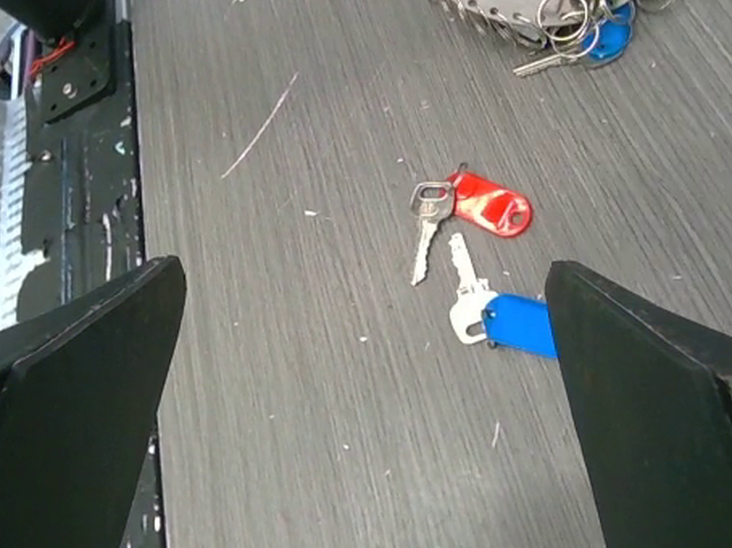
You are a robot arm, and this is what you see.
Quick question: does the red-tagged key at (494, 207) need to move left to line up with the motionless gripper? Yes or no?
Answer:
Yes.
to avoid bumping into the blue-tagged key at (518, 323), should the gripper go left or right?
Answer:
left
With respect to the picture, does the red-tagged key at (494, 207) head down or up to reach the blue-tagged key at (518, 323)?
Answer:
down
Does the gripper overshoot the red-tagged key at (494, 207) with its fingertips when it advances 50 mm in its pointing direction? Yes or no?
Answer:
No.
